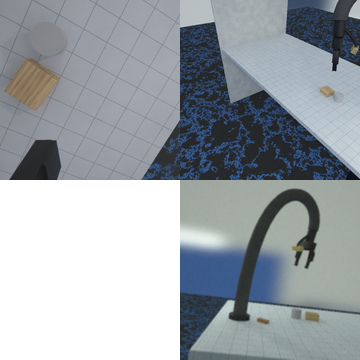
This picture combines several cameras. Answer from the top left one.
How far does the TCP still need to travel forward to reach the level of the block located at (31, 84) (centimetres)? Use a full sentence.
The block located at (31, 84) lies ahead of the gripper tips, along the gripper axis, by 20.4 cm.

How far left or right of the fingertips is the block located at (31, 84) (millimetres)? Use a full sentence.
Seen from the wrist camera, the block located at (31, 84) is offset from the fingertips by 137 mm left.

